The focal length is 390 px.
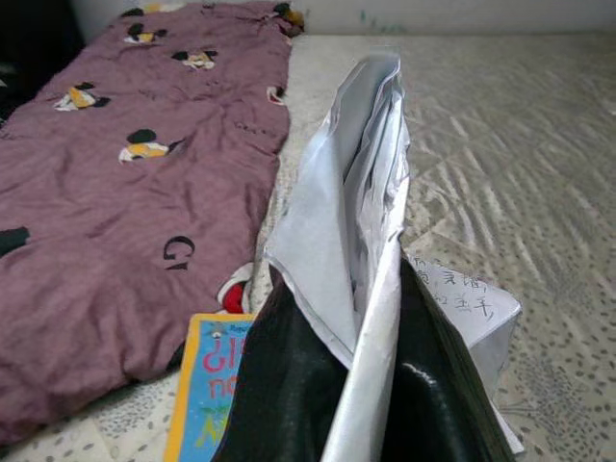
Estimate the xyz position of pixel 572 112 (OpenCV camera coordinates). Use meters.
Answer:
(0.610, -0.266, 0.894)

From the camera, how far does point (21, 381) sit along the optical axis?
0.364 metres

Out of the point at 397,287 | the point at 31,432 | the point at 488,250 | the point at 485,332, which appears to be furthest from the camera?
the point at 488,250

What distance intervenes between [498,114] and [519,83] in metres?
0.210

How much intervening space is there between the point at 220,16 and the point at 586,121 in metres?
1.060

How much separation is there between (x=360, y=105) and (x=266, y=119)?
30.14 inches

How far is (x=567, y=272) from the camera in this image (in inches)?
20.87

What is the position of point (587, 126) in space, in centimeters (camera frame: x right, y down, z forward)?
(60.9, -22.0, 84.4)

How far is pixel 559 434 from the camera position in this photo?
0.377 m

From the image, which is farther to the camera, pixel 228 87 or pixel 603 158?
pixel 228 87

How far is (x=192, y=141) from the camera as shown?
76.8cm

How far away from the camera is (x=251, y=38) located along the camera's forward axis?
1.190m

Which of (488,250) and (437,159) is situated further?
(437,159)

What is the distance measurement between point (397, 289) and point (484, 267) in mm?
532

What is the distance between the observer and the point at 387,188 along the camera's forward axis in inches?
3.43

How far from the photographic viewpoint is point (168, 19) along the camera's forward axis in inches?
47.81

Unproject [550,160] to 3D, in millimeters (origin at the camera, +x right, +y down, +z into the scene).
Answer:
(465, -129, 743)

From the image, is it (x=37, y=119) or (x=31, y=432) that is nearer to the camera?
(x=31, y=432)

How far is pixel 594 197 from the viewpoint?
2.154ft

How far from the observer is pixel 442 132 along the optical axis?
822mm

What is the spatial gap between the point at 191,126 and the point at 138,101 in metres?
0.192

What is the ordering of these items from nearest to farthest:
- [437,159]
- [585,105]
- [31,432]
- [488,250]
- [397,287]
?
1. [397,287]
2. [31,432]
3. [488,250]
4. [437,159]
5. [585,105]
